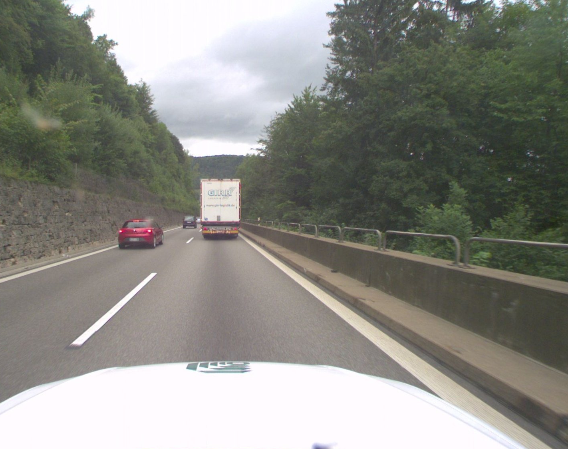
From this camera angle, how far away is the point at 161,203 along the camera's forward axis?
47177 mm

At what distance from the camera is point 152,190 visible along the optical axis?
49190mm

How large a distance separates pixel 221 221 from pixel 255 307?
1770 centimetres

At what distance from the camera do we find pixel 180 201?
75520 millimetres

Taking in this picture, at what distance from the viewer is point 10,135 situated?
12216 millimetres

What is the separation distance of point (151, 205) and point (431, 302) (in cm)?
3704

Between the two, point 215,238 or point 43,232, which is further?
point 215,238

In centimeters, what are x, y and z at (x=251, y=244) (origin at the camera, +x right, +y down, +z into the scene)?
(-194, 106, 2085)

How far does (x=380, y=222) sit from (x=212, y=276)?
14.4 meters

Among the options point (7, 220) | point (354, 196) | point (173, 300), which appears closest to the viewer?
point (173, 300)

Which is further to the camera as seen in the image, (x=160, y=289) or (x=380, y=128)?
(x=380, y=128)

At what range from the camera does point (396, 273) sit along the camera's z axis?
707 centimetres

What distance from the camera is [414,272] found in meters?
6.47

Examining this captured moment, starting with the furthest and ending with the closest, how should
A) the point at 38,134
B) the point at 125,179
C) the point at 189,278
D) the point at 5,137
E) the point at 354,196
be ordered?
the point at 125,179 → the point at 354,196 → the point at 38,134 → the point at 5,137 → the point at 189,278

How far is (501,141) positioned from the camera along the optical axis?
24503 mm

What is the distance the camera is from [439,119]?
18318mm

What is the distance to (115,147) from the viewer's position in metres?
27.7

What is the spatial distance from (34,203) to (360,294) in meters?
12.1

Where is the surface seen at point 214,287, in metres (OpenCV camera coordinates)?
(-1.57, 1.34, 8.31)

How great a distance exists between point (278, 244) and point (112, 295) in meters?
12.7

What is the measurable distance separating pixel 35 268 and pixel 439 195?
62.3ft

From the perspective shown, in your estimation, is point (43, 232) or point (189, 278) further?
point (43, 232)

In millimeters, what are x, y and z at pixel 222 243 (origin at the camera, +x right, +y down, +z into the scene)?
(-3719, 1057, 22173)
